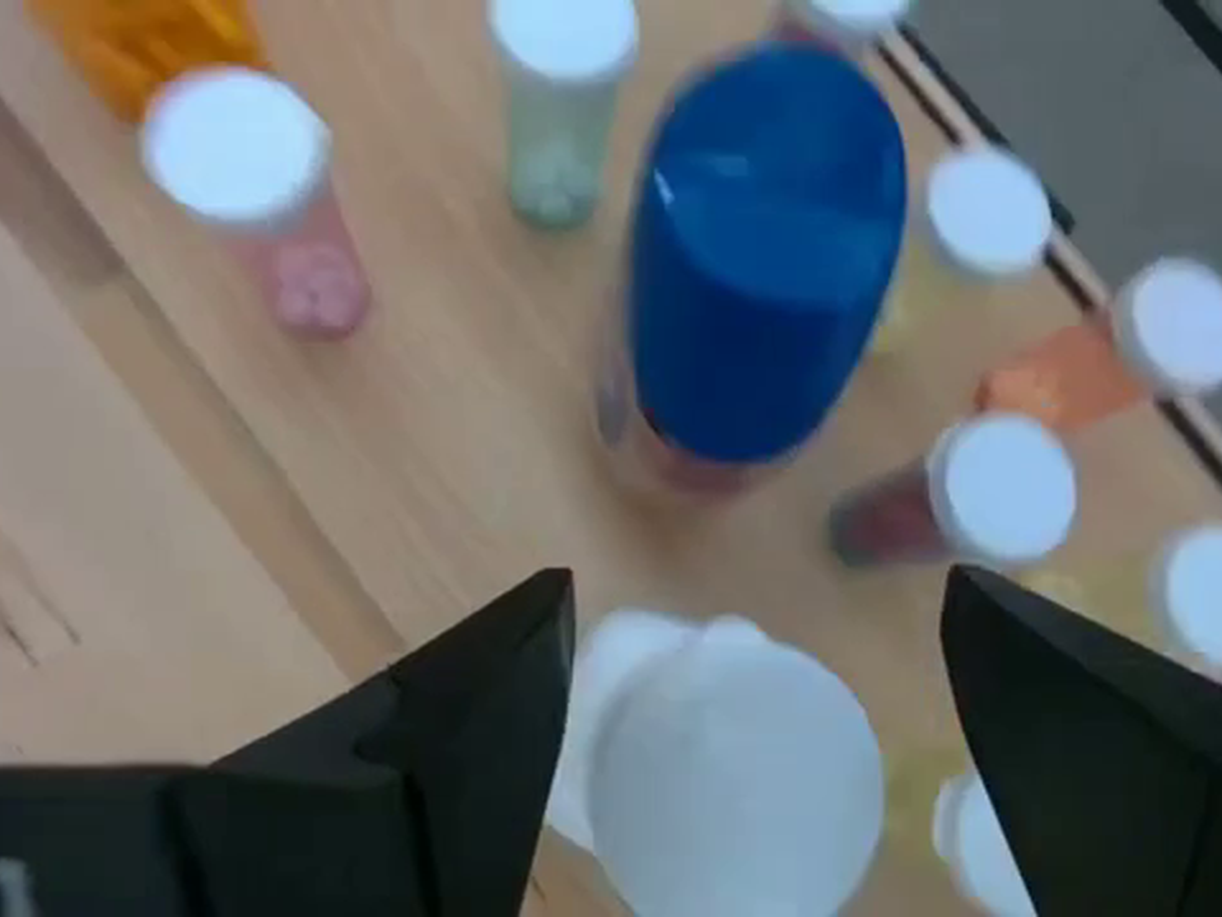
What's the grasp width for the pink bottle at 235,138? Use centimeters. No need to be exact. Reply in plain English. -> The estimated width of the pink bottle at 235,138 is 2 cm.
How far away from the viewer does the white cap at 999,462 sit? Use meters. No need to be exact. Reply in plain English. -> The camera sees the white cap at 999,462 at a depth of 0.15 m.
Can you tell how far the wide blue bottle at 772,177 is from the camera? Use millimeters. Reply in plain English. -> The estimated depth of the wide blue bottle at 772,177 from the camera is 115 mm.
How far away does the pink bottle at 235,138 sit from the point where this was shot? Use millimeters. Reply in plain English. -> From where the picture was taken, the pink bottle at 235,138 is about 130 mm away.
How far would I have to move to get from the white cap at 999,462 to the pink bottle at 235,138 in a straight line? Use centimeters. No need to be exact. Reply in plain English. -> A string stretched from the white cap at 999,462 to the pink bottle at 235,138 would measure 14 cm.
